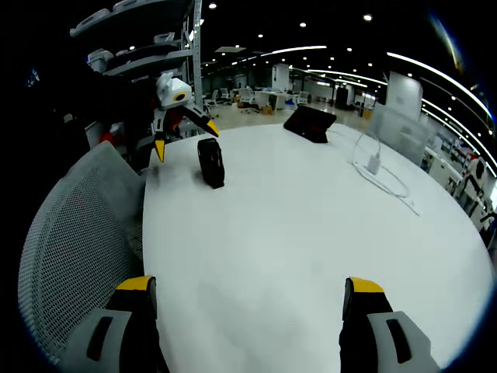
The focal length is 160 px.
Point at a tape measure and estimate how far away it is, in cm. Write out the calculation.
Position in the image: (210, 162)
Opposite edges: (200, 165), (222, 161)
Span in pixels = √((222 - 200)² + (165 - 161)²) = 22 px
Actual span ≈ 4.7 cm
Depth = focal length · actual span / span in pixels = 160 · 4.7 / 22 = 34.2 cm
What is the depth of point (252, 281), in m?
0.187
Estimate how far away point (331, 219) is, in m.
0.268
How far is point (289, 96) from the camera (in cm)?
405.6
